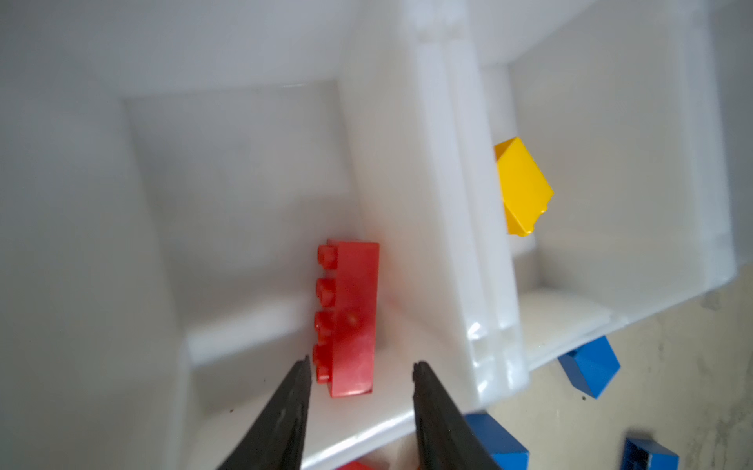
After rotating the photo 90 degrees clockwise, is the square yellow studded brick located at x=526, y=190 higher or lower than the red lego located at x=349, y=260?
Lower
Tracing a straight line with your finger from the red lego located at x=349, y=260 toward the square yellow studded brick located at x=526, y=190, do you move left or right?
Right
